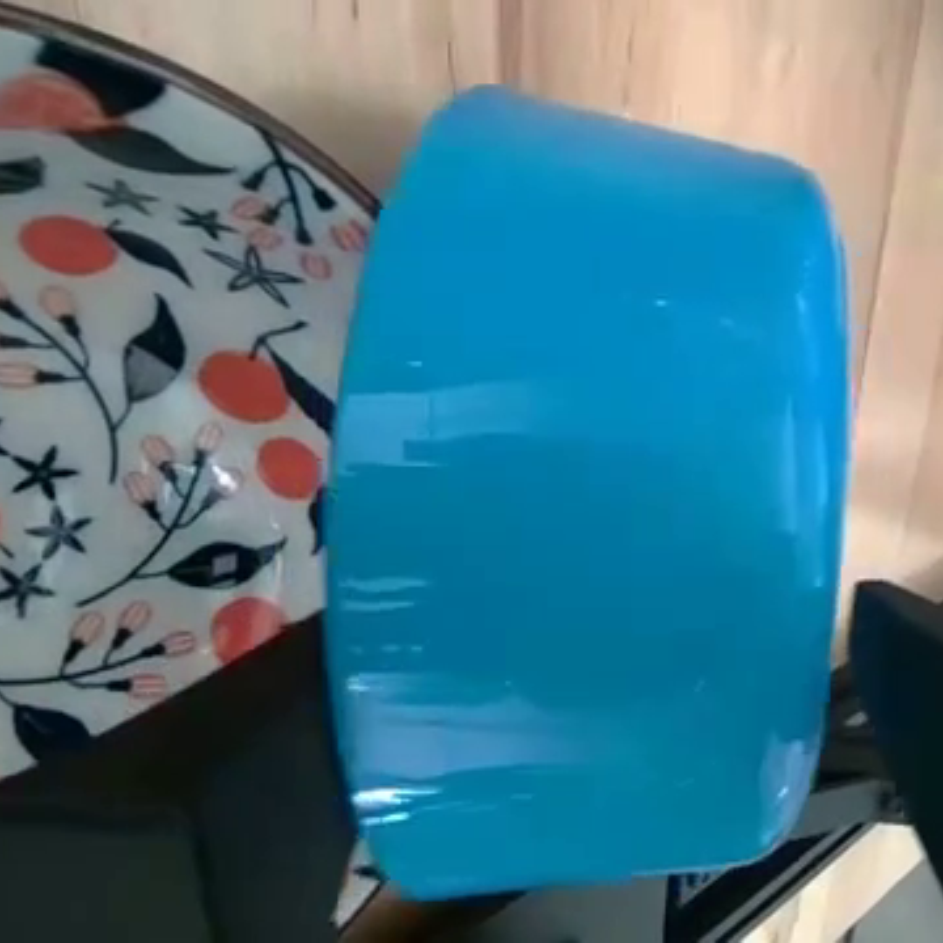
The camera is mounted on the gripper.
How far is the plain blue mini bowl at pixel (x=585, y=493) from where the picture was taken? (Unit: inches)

3.1 in

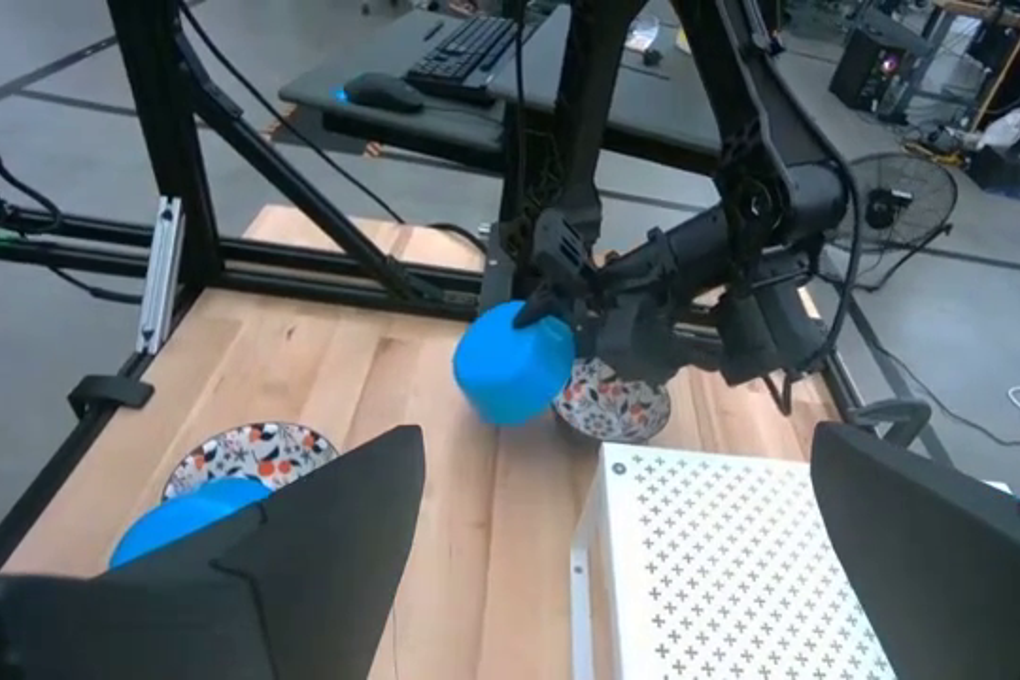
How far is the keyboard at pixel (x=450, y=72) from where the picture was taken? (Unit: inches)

40.2 in

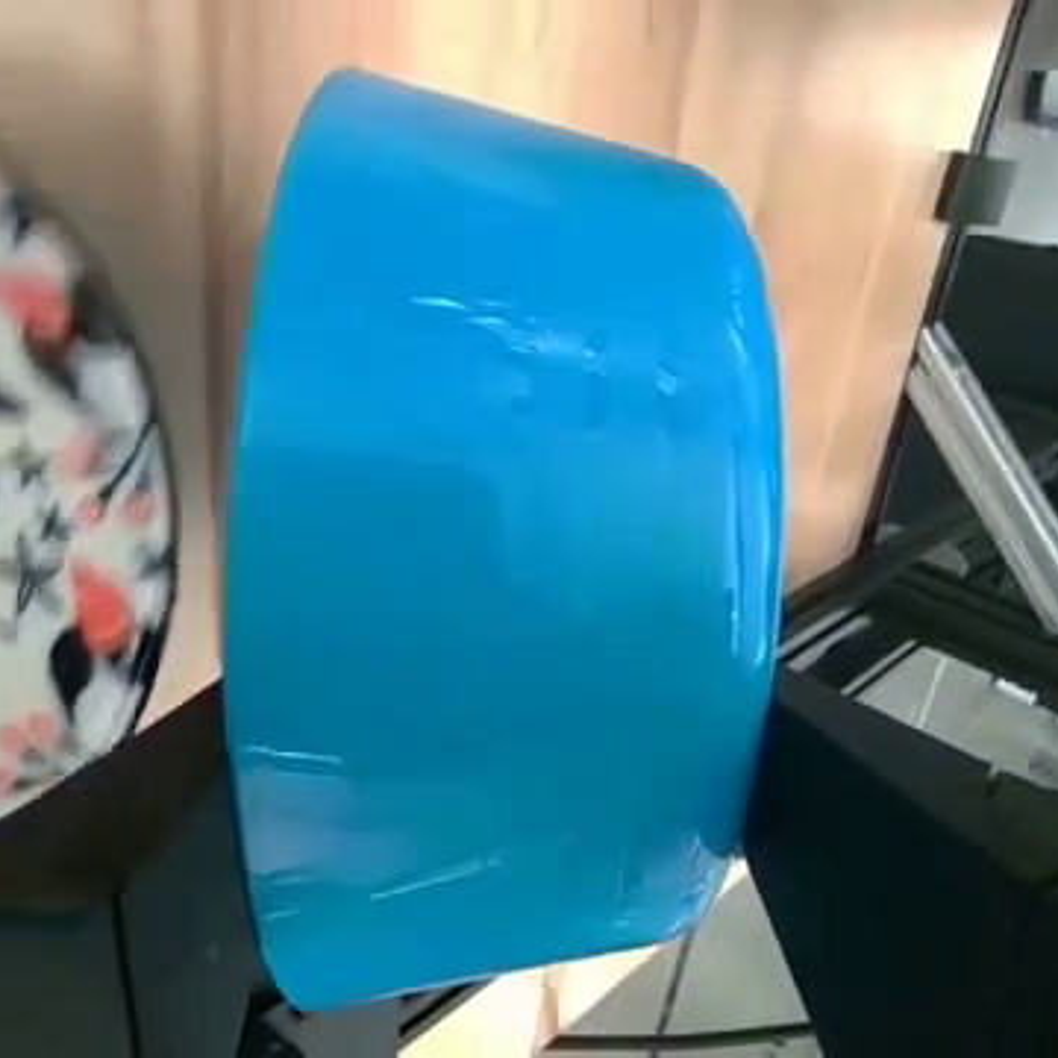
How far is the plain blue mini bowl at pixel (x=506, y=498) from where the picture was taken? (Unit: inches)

3.0 in

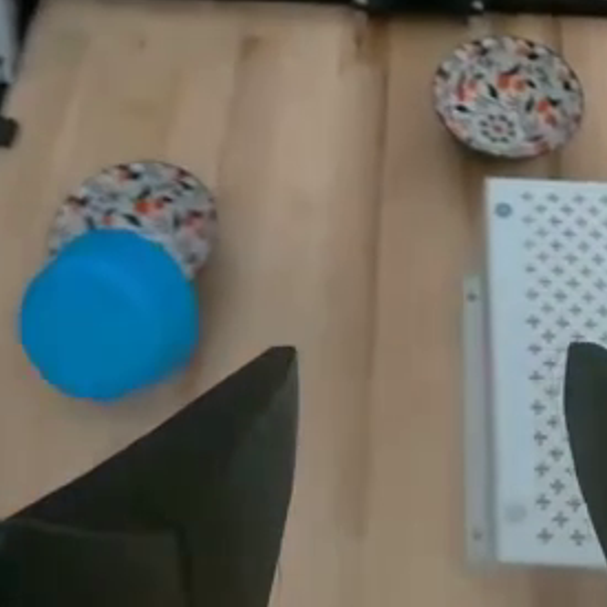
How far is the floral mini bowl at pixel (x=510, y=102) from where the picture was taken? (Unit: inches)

24.2 in

